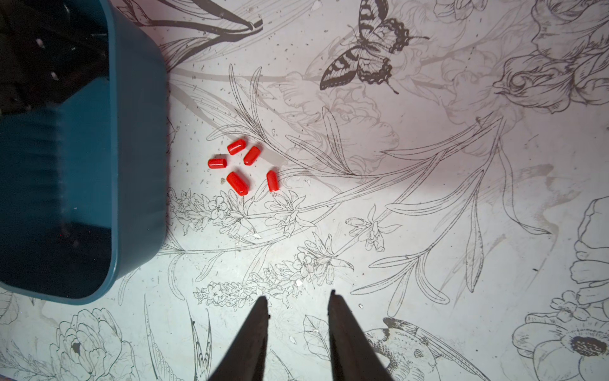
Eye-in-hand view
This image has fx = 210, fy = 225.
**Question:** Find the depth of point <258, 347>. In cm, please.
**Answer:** 7.3 centimetres.

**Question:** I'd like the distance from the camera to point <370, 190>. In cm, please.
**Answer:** 19.0 centimetres.

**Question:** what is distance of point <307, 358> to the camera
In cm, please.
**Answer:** 21.1 centimetres.

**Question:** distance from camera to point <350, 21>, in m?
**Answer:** 0.185 metres.

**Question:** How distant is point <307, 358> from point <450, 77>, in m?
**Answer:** 0.269 metres.

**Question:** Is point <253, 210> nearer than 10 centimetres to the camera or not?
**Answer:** No.

